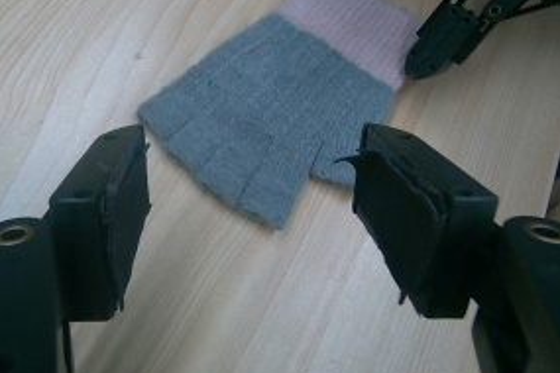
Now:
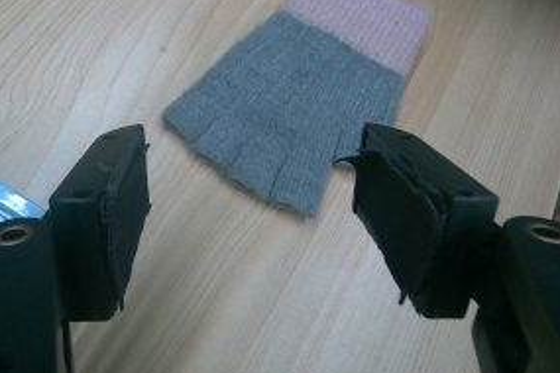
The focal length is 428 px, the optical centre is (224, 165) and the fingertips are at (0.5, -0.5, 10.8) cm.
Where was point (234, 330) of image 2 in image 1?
[218, 351]
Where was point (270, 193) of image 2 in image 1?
[238, 200]
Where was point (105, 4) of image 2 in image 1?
[76, 11]
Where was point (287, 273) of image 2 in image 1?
[273, 288]
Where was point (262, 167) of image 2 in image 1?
[233, 173]
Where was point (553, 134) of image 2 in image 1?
[543, 131]
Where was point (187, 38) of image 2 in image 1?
[163, 43]
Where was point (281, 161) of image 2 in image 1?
[254, 168]
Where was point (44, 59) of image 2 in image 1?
[13, 72]
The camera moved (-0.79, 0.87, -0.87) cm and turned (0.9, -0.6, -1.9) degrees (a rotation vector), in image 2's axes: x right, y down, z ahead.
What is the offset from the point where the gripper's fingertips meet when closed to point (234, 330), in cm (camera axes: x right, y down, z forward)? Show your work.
In image 1: (218, 351)
Lens distortion: small
Corrected for the turn = (218, 351) rotated by (-0.9, 0.6, 1.9) degrees = (216, 359)
Disparity in y = 359 - 330 = 29 px
Pixels from centre = 359 - 165 = 194 px
Depth = (focal length * move down - pixels from centre * move ahead) / disparity = (428 * 0.87 - 194 * (-0.87)) / 29 = (372.36 - (-168.78)) / 29 = 541.14 / 29 = 18.7 cm
Right of the camera = (x - centre x) * depth / focal length = (234 - 224) * 18.7 / 428 = 0.4 cm
Down from the camera = (y - centre y) * depth / focal length = (330 - 165) * 18.7 / 428 = 7.2 cm
From the fingertips = (right, down, depth) - fingertips = (0.4, 7.2, 18.7) - (0.5, -0.5, 10.8) = (-0.1, 7.7, 7.9) cm
Between the fingers? no
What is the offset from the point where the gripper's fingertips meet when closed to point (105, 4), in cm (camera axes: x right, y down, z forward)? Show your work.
In image 1: (76, 11)
Lens distortion: small
Corrected for the turn = (76, 11) rotated by (-0.9, 0.6, 1.9) degrees = (87, 14)
Disparity in x = 87 - 105 = -18 px
Pixels from centre = 87 - 224 = -137 px
Depth = (focal length * move right - pixels from centre * move ahead) / disparity = (428 * (-0.79) - (-137) * (-0.87)) / (-18) = (-338.12 - 119.19) / (-18) = -457.31 / (-18) = 25.4 cm
Right of the camera = (x - centre x) * depth / focal length = (105 - 224) * 25.4 / 428 = -7.1 cm
Down from the camera = (y - centre y) * depth / focal length = (4 - 165) * 25.4 / 428 = -9.6 cm
From the fingertips = (right, down, depth) - fingertips = (-7.1, -9.6, 25.4) - (0.5, -0.5, 10.8) = (-7.6, -9.1, 14.6) cm
Between the fingers? no
